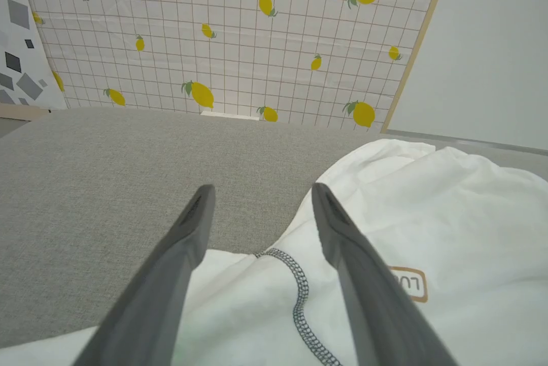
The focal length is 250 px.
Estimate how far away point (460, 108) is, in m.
1.014
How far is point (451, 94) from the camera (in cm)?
98.5
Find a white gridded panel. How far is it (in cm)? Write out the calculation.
Pixel: (236, 51)
Edge pixels: (50, 65), (408, 65)
Span in the image = 408 − 50 = 358 px
True span ≈ 127.0 cm
Depth = focal length × true span / span in the image = 250 × 127.0 / 358 = 88.7 cm
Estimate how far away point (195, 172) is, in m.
0.282
